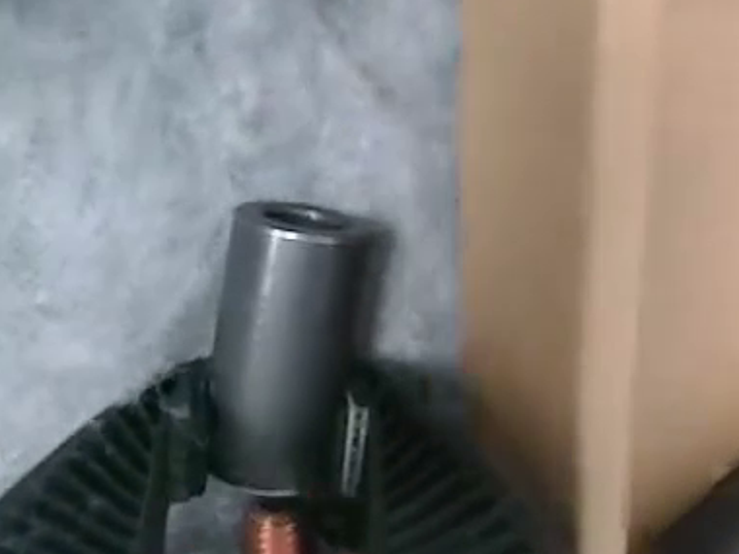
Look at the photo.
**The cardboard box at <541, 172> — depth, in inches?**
Roughly 4.0 inches.

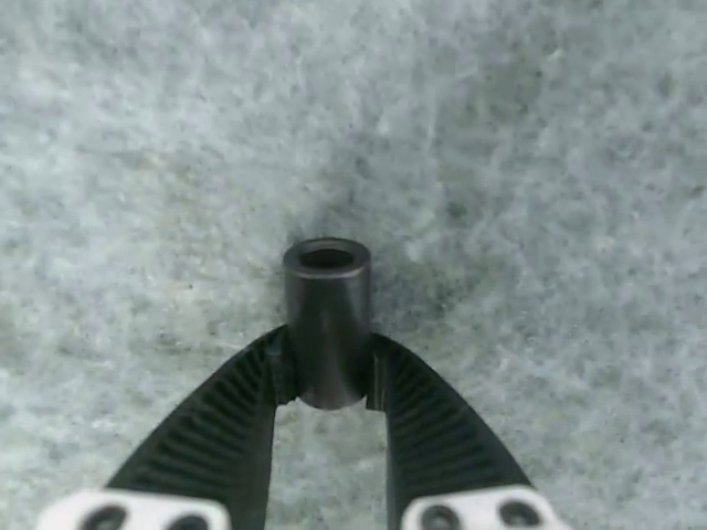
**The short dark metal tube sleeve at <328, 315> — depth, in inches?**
Roughly 4.1 inches.

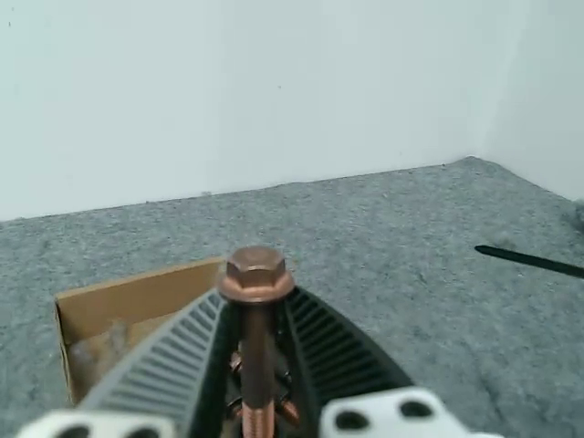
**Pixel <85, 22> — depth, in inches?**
Roughly 14.0 inches.

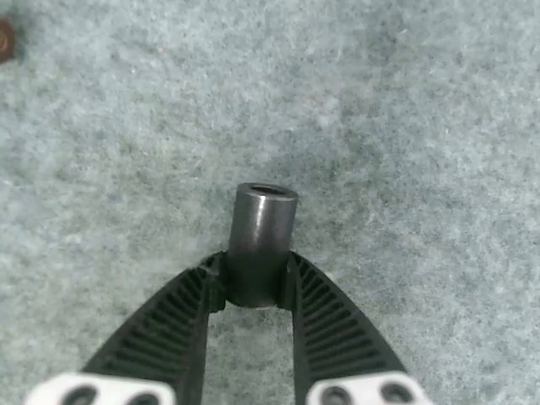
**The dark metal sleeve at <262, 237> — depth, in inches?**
Roughly 4.6 inches.

